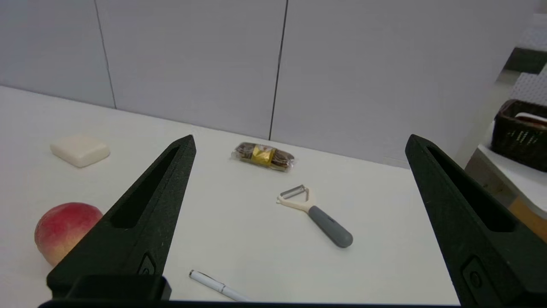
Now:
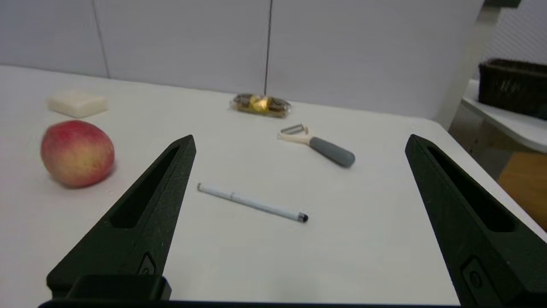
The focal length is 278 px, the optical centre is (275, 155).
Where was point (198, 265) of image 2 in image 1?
out of view
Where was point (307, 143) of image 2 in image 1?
[306, 211]
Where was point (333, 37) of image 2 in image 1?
[342, 89]
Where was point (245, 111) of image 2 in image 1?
[247, 162]
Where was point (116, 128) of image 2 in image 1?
[115, 183]
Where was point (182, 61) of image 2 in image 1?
[187, 99]
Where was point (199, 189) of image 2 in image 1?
[190, 276]
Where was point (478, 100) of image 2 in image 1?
[491, 148]
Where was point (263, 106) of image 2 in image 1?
[266, 159]
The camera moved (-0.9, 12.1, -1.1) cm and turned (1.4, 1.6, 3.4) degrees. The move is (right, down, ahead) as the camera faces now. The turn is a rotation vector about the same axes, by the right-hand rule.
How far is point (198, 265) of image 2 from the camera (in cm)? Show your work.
Match in image 1: out of view, so can't triangulate
Depth ≈ 24.8 cm
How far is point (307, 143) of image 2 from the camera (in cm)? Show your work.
Match in image 1: (306, 211)
Lens distortion: small
With the camera's turn undone = (306, 211) rotated by (-1.4, -1.6, -3.4) degrees = (302, 216)
Parallax in y = 216 - 143 = 73 px
Pixels from centre = 216 - 155 = 61 px
Depth = (focal length · move down - pixels from centre · move ahead) / parallax = (278 · 12.1 - 61 · (-1.1)) / 73 = (3363.8 - (-67.1)) / 73 = 3430.9 / 73 = 47.0 cm
